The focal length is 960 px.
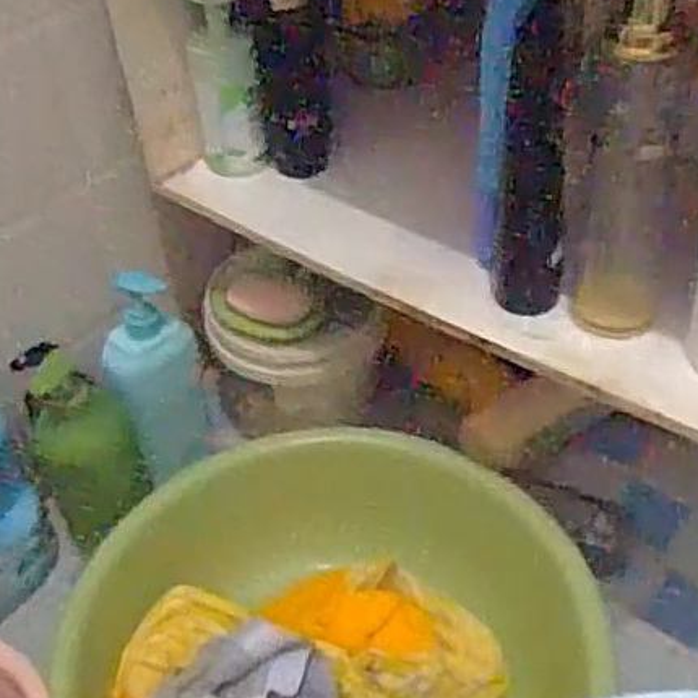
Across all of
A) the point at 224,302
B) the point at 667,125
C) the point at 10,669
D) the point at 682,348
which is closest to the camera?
the point at 667,125

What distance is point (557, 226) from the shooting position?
66.1cm

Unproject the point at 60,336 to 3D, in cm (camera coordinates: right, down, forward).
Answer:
(-25.9, -1.1, 87.3)

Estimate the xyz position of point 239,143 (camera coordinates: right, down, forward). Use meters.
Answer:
(-0.092, -0.172, 0.812)

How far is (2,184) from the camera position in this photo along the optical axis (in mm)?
809

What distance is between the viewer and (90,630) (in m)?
0.765

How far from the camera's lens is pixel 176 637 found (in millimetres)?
781

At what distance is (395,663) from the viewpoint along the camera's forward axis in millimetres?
759

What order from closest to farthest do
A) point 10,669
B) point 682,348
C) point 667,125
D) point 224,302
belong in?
point 667,125 < point 682,348 < point 10,669 < point 224,302

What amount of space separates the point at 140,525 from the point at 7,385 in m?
0.176

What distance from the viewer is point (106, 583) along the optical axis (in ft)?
2.538

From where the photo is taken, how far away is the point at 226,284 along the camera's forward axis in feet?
3.069

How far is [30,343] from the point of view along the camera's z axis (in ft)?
2.792

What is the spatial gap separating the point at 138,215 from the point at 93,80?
5.28 inches

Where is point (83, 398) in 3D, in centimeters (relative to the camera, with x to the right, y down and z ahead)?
(-24.7, 4.6, 90.1)

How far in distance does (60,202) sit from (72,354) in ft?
0.453

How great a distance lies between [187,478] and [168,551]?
61mm

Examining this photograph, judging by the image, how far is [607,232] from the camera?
640 millimetres

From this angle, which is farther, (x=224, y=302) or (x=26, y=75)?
(x=224, y=302)

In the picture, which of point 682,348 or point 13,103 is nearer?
point 682,348

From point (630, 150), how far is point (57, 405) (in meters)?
0.552

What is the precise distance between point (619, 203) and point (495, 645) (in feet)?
1.194

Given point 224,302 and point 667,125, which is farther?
point 224,302
